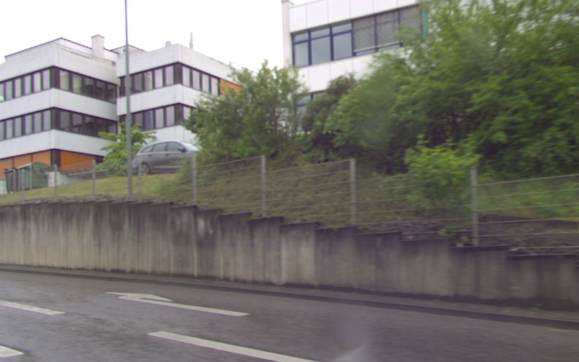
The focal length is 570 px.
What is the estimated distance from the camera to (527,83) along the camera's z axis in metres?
11.2

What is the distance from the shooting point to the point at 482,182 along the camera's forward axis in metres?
9.15

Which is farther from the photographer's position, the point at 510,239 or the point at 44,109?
the point at 44,109

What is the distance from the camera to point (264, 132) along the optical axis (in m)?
17.2

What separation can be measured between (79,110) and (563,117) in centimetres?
4324

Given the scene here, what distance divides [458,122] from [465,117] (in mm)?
720

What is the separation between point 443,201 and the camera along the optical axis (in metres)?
9.51

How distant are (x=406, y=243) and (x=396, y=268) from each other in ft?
1.55

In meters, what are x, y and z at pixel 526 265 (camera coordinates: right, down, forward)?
(3.51, 1.20, 8.21)

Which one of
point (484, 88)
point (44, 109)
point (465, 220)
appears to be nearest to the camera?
point (465, 220)

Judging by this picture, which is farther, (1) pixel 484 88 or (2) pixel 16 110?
(2) pixel 16 110

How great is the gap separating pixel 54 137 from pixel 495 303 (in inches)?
1706

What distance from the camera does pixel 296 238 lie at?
11613 mm

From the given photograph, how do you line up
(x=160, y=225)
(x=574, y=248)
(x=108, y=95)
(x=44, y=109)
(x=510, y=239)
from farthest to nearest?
1. (x=108, y=95)
2. (x=44, y=109)
3. (x=160, y=225)
4. (x=510, y=239)
5. (x=574, y=248)

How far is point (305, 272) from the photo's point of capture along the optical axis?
11.4 meters

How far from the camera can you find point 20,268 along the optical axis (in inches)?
795

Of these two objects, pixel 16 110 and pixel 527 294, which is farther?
pixel 16 110

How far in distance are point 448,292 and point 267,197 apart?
558 centimetres

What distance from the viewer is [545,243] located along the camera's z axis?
8.30 meters

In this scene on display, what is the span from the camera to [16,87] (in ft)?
163

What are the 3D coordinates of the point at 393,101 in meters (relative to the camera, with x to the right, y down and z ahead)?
(2.33, -1.71, 12.74)

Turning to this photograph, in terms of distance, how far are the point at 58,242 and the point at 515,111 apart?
14.5 m

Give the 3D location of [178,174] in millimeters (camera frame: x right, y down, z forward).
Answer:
(-3319, -168, 17551)
